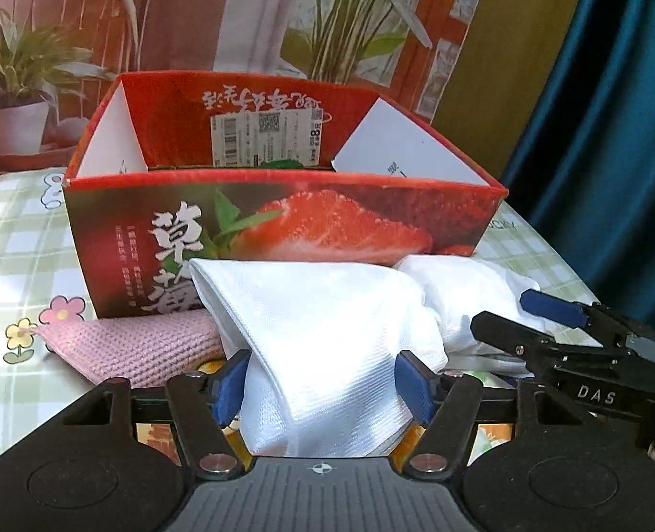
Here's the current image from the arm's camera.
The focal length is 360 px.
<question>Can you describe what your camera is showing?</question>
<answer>Black gripper jaws with blue pads are around a white cloth in front of an open red cardboard box, with a pink cloth beside it on a checked tablecloth.</answer>
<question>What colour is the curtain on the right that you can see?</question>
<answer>Dark teal blue</answer>
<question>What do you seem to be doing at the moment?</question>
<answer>Picking up or placing a cloth</answer>
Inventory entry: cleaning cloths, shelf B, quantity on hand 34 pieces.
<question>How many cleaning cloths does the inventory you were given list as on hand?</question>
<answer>The inventory lists 34 pieces on hand.</answer>
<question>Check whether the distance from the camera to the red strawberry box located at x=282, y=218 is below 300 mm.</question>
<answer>yes</answer>
